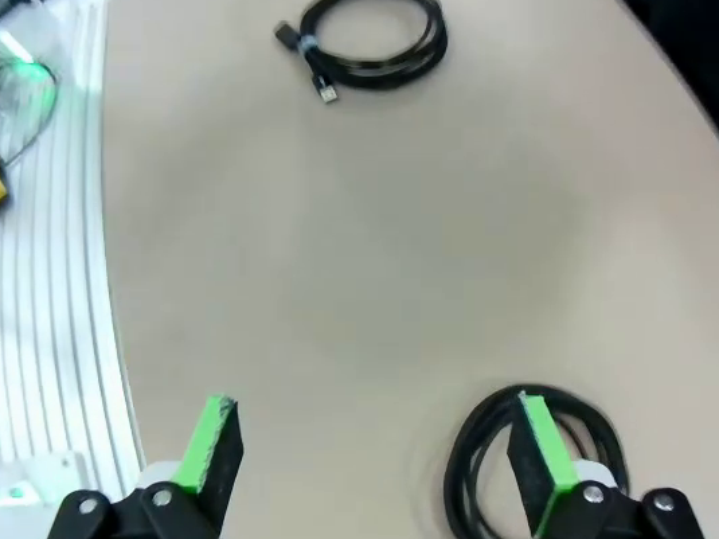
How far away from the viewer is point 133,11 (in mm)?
483

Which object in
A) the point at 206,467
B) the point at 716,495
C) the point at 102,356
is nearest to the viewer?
the point at 206,467

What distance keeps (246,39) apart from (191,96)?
85 mm

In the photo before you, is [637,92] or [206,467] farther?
[637,92]

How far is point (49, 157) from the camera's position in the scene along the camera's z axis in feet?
1.949

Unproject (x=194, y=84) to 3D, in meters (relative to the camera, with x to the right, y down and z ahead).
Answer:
(-0.160, -0.182, 0.431)

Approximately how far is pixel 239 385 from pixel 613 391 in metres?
0.274

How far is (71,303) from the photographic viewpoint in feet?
1.684

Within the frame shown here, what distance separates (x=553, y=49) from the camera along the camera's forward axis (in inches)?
17.04

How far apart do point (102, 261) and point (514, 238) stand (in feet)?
1.516

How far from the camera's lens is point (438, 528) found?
0.291m

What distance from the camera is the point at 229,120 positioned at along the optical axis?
16.22 inches

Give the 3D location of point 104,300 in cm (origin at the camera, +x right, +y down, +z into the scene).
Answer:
(-29.9, 3.4, 51.3)

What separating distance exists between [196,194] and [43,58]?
0.575 m

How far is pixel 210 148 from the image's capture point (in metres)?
0.402

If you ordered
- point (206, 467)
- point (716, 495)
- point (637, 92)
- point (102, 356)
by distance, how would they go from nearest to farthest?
point (206, 467)
point (716, 495)
point (637, 92)
point (102, 356)

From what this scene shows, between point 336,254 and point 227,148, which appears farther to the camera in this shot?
point 227,148

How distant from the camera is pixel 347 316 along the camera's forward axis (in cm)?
34.7

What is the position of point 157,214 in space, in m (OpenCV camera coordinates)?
(-0.169, -0.047, 0.383)

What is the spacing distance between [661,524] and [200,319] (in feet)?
1.079

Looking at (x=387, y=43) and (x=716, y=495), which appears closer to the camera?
(x=716, y=495)

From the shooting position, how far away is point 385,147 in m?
0.395

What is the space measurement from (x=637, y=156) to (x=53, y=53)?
87.9 cm
